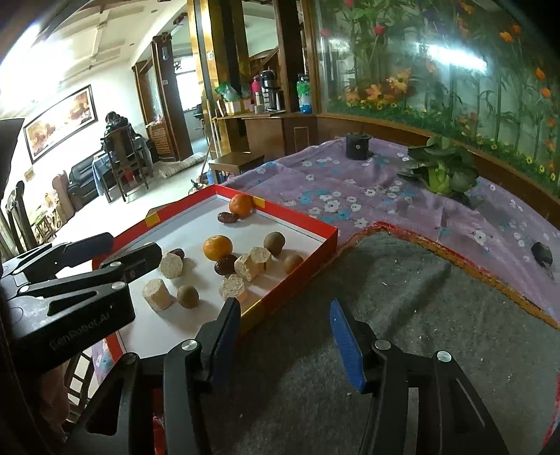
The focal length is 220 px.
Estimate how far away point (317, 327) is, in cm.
18.0
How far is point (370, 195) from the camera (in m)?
0.349
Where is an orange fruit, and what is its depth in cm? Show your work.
Location: (216, 247)
Edges: (204, 254), (230, 239)
Size in the image = sqrt((230 - 204)^2 + (254 - 239)^2) = 30 px
Real size ≈ 3.3 cm
Distance from the camera = focal length * real size / size in the image = 220 * 3.3 / 30 = 24.2 cm
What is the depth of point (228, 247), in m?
0.234
